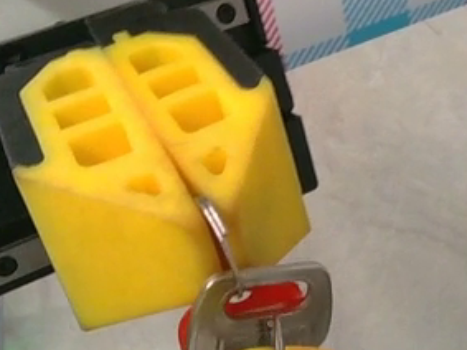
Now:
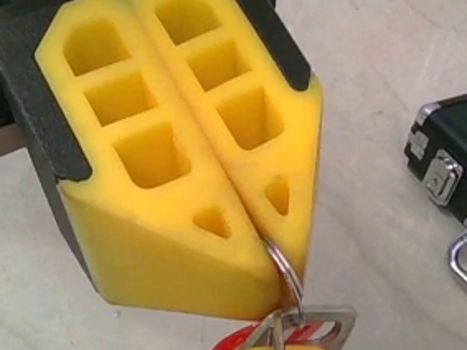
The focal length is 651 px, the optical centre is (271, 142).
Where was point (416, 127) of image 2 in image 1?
out of view
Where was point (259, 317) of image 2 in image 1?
moved
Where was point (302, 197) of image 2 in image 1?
moved
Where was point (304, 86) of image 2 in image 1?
moved
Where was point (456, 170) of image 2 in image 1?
out of view
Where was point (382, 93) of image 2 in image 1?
out of view
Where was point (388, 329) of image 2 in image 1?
out of view
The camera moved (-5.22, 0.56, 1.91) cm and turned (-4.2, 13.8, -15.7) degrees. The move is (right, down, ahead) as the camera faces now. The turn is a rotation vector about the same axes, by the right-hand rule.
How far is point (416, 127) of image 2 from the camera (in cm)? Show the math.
Same point in image 1: out of view, so can't triangulate
Depth by eye ≈ 51.5 cm
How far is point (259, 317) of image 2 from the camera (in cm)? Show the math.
Same point in image 1: it moved, so can't triangulate
Depth by eye ≈ 11.0 cm
